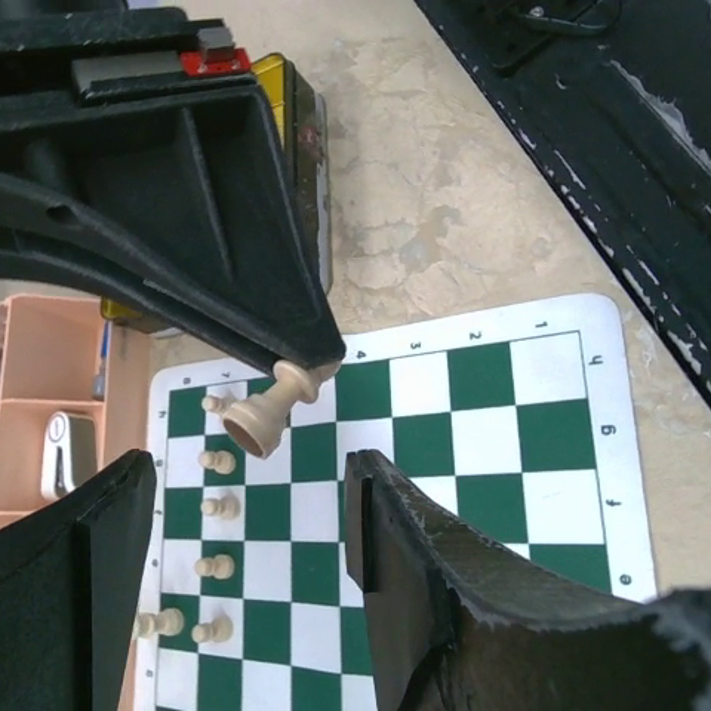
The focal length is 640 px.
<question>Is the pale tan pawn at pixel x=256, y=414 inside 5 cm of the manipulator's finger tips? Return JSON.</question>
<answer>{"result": true}</answer>
